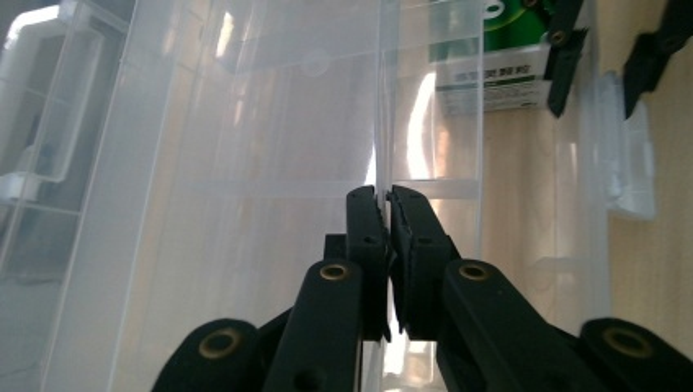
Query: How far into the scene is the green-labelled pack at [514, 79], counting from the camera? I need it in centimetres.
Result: About 23.2 centimeters.
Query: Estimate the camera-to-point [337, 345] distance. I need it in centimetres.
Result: About 5.5 centimeters.
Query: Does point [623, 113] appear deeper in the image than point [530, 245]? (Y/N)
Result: N.
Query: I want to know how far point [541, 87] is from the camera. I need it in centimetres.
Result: About 24.0 centimeters.
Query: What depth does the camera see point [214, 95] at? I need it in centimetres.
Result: About 22.6 centimeters.
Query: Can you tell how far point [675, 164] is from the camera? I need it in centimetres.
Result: About 23.0 centimeters.
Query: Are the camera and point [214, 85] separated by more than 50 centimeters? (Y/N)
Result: N.
